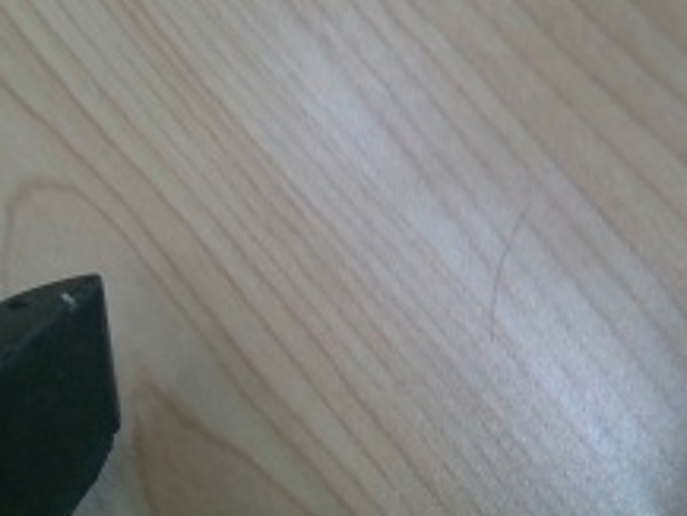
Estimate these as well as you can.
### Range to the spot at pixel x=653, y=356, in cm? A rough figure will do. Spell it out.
ten centimetres

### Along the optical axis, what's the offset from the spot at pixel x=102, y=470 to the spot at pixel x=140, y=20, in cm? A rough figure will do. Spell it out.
three centimetres

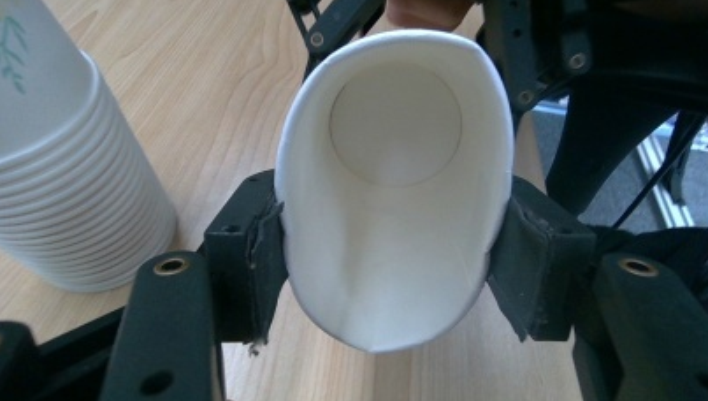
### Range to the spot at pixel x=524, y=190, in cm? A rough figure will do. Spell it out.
ten centimetres

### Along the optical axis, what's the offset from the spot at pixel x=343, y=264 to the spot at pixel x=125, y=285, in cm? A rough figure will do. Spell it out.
nine centimetres

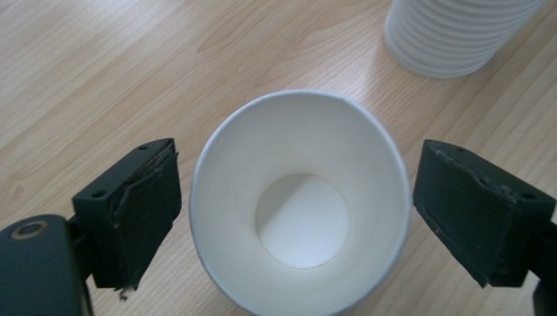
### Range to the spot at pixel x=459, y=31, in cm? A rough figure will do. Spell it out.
fifteen centimetres

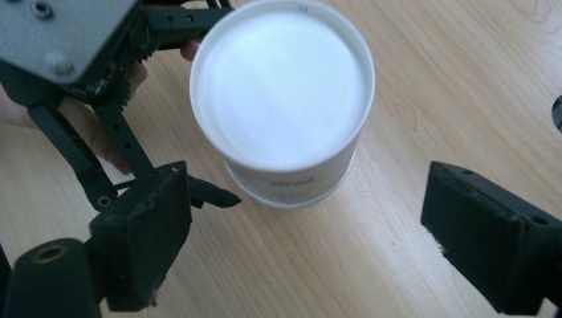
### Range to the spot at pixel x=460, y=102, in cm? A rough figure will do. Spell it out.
twenty-seven centimetres

